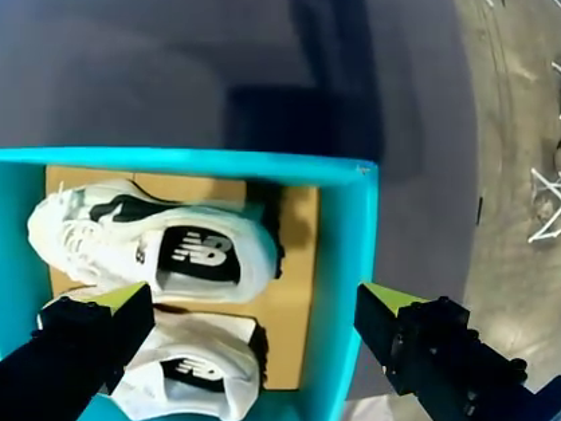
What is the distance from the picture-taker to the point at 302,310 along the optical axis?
12.61 inches

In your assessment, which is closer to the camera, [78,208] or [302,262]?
[78,208]

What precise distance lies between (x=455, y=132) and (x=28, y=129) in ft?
1.979

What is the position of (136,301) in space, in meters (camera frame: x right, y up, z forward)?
(-0.051, -0.034, 0.090)

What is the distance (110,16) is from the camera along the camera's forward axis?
0.883 feet

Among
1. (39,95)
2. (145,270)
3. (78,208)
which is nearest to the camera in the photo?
(145,270)

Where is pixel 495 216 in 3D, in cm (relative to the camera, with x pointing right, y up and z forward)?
(114.9, -6.9, 119.3)

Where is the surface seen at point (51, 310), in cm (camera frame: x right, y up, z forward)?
(-6.6, -3.2, 6.0)

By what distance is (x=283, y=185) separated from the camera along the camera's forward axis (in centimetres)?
30.5

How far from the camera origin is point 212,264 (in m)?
0.261

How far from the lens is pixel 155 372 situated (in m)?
0.209

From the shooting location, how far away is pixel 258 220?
26.6 centimetres

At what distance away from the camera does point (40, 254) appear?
0.767ft

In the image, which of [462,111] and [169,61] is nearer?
[169,61]

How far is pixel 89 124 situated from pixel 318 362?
0.383 metres

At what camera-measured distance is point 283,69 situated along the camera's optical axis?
0.297 meters

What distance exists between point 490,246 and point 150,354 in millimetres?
1589

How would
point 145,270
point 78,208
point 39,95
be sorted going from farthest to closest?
point 39,95, point 78,208, point 145,270

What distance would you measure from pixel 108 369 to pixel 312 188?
0.267m

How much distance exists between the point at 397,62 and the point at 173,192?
1.047ft

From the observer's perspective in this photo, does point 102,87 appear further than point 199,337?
Yes

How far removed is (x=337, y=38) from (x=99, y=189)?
1.075 ft

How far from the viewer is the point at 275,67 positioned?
29.7 centimetres
